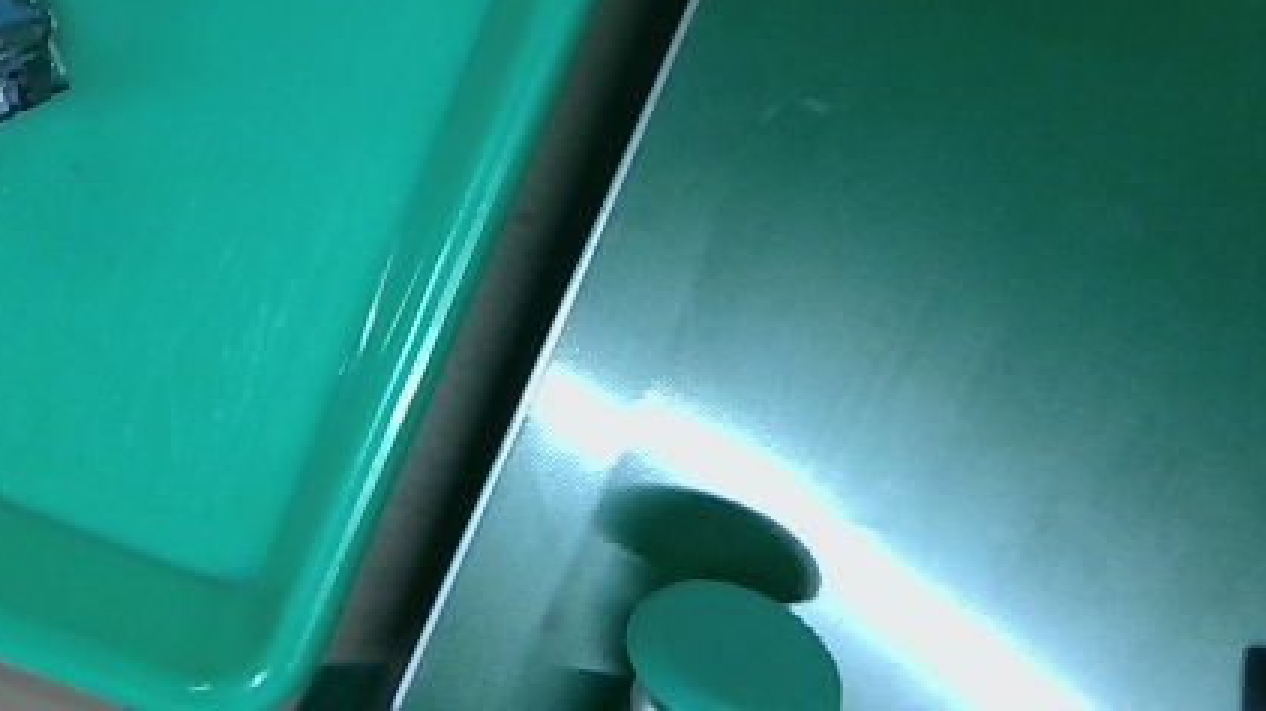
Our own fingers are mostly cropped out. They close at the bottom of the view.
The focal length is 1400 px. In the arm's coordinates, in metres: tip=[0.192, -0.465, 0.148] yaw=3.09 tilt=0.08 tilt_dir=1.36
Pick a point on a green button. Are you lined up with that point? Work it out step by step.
Green button: pixel (730, 664)
Where the gripper would land: (778, 413)
Error right in the picture ~ -0.009 m
Error up in the picture ~ -0.042 m
Picture right, in the arm's axes = (cos(yaw), sin(yaw)) = (cos(3.09), sin(3.09)) = (-0.999, 0.052)
Picture up, in the arm's axes = (-sin(yaw), cos(yaw)) = (-0.052, -0.999)
Move = error right * picture right + error up * picture up = -0.009 * (-0.999, 0.052) + (-0.042) * (-0.052, -0.999) = (0.011, 0.041) m
Goal = tip + move = (0.192, -0.465) + (0.011, 0.041) = (0.203, -0.424) m
Length of the move = sqrt(0.011**2 + 0.041**2) = 0.042 m
Lined up (within 0.02 m)? 0.042 >= 0.02, so no
